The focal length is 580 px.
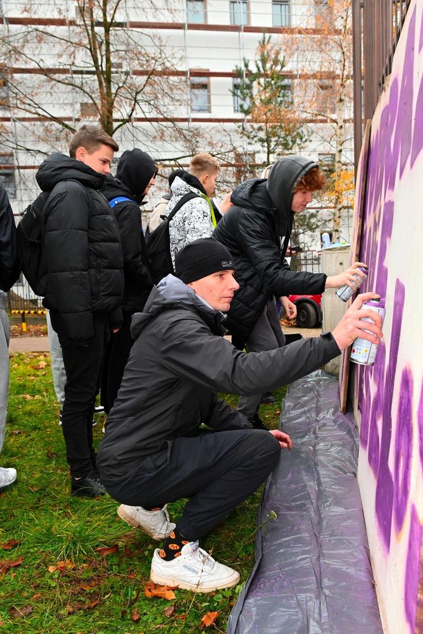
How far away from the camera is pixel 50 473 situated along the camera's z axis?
12.5 ft

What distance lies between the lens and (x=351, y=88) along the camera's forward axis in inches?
758

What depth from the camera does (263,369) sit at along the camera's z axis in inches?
86.3

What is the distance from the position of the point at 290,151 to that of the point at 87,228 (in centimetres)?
1714

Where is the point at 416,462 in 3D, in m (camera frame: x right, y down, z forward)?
(0.53, 0.38, 1.51)

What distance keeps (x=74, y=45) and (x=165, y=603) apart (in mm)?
13432

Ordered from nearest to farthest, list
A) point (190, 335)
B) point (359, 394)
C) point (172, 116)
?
point (190, 335) → point (359, 394) → point (172, 116)

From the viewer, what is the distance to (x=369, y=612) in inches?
81.8

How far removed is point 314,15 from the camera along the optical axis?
19438 mm

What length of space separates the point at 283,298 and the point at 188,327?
241 cm

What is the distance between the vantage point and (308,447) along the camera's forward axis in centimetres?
372

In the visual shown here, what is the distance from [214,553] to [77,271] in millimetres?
1571

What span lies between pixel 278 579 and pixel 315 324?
8134 mm

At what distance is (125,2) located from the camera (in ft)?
47.2

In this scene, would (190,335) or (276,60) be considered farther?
(276,60)

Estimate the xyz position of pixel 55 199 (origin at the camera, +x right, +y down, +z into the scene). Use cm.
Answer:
(-82, -62, 308)

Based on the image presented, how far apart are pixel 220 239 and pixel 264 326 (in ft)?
2.22

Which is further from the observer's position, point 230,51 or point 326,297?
point 230,51

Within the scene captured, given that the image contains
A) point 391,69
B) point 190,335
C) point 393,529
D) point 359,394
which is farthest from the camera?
point 359,394

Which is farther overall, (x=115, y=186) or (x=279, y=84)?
(x=279, y=84)

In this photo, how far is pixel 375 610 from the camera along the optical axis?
2088 mm

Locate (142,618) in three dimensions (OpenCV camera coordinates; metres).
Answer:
(-0.28, 1.22, 2.35)

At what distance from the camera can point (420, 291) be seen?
1.60 meters
